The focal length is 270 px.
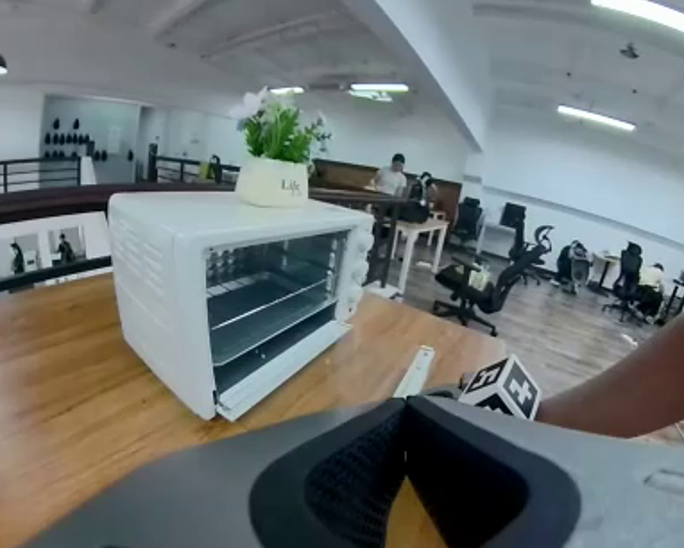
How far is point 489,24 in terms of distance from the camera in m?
2.30

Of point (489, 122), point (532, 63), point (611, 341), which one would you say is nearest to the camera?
point (611, 341)

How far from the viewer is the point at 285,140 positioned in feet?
1.36

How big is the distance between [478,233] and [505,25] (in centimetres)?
375.8

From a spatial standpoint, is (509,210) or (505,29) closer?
(505,29)

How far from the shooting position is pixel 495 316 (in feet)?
8.76

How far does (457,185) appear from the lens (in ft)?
16.25

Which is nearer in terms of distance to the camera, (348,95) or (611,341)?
(611,341)

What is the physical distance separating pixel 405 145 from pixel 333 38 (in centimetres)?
245.6

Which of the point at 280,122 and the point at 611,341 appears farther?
the point at 611,341

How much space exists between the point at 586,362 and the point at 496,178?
13.080 ft

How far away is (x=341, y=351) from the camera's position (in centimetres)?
58.9

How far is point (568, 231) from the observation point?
395.2cm

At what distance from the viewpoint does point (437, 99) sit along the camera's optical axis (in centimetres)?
260.9

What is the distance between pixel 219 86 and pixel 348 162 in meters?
3.37

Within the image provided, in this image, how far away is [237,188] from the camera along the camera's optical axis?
45.5 cm

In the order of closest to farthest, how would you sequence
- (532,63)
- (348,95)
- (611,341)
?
(611,341) < (532,63) < (348,95)

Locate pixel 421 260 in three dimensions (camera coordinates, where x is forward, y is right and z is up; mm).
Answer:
(3922, 1185, 198)

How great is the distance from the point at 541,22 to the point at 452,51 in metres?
1.30

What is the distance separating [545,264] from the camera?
4197 millimetres

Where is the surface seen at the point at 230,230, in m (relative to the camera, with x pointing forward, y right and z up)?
(0.295, -0.123, 0.047)

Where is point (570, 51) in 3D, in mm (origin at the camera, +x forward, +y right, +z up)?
(2056, 2827, 2984)

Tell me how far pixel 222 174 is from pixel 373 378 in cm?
477.9
